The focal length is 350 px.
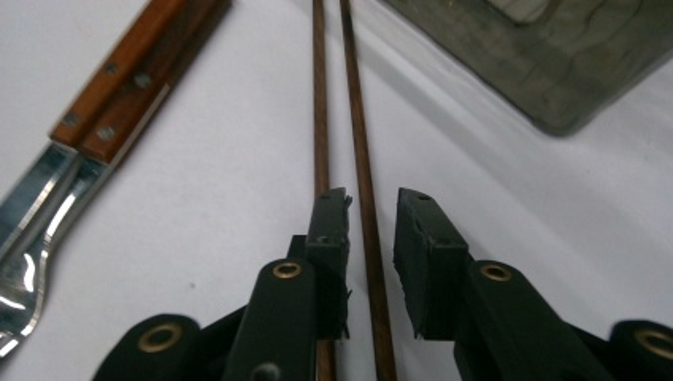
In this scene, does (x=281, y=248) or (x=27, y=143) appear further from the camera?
(x=27, y=143)

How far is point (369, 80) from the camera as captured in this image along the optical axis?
0.149 meters

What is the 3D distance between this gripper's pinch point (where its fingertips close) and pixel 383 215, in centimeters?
1.8

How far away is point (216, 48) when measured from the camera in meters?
0.159

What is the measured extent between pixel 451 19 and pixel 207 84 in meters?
0.106

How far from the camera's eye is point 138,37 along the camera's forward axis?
0.494 feet

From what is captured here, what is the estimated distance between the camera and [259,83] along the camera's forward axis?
15.1cm

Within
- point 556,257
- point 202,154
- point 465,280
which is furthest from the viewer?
point 202,154

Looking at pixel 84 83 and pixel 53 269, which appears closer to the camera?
pixel 53 269

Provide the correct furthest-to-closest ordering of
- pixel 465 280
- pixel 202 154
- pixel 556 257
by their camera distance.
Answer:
pixel 202 154 → pixel 556 257 → pixel 465 280

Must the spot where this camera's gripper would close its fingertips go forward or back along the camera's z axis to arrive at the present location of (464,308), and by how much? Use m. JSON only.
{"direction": "back", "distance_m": 0.043}

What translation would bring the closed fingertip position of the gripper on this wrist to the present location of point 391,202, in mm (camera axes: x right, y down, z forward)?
(12, -2, 17)

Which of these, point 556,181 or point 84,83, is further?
point 84,83

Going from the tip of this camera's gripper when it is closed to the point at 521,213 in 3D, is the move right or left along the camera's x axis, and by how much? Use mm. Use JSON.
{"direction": "right", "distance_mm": 59}

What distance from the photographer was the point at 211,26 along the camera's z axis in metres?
0.159

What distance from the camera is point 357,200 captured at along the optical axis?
130 millimetres

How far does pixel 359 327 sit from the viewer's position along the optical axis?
114 mm

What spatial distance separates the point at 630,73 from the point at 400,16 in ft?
0.306

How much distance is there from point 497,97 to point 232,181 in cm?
11.4

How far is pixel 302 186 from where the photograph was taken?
5.22 inches

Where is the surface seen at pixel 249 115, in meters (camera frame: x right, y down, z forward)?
(-0.036, -0.032, 0.145)

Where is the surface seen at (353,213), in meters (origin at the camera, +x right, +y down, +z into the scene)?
(0.006, 0.009, 0.129)

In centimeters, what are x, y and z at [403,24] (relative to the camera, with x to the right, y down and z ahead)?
(3.1, -7.6, 15.8)

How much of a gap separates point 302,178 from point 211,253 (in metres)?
0.043

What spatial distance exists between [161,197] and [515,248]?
0.133 metres

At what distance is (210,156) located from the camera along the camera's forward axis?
139mm

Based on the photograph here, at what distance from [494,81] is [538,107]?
0.065ft
